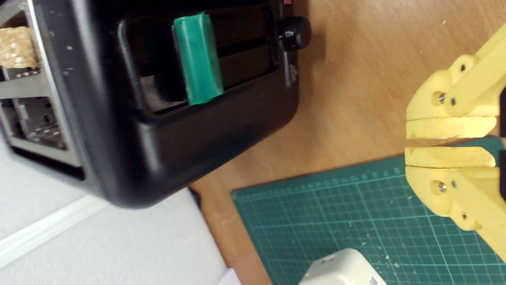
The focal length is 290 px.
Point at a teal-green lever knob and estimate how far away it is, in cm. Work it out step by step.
Location: (196, 59)
Opposite edges: (180, 63), (217, 54)
Size in the image = sqrt((217 - 180)^2 + (63 - 54)^2) = 38 px
Actual size ≈ 2.7 cm
Distance = focal length * actual size / size in the image = 290 * 2.7 / 38 = 20.6 cm
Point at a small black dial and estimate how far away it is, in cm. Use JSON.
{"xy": [293, 33], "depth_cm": 32.4}
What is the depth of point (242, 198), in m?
0.60
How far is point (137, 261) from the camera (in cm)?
58.6
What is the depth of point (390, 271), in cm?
43.6
